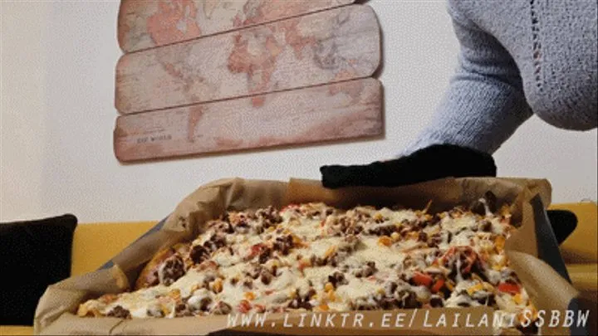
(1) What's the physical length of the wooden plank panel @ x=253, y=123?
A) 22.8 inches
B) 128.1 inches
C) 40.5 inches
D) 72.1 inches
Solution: A) 22.8 inches
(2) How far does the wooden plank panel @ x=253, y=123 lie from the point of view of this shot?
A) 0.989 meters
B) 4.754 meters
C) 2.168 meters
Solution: C) 2.168 meters
